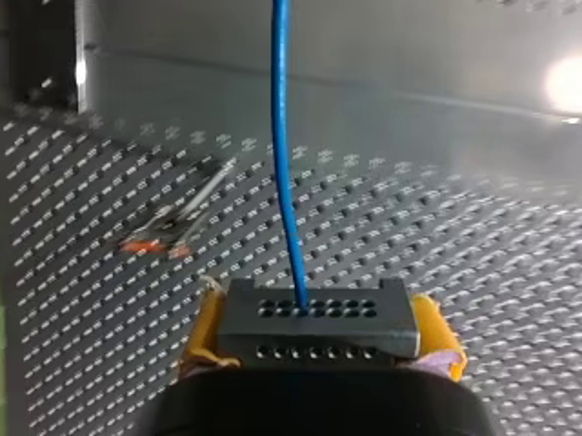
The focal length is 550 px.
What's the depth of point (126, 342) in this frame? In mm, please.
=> 502 millimeters
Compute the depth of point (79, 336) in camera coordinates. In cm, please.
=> 50.8 centimeters
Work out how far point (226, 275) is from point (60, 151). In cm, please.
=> 16.5 centimeters
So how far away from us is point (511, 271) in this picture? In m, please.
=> 0.435 meters
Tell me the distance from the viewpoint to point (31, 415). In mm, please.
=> 546 millimeters
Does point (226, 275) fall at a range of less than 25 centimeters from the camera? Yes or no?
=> No
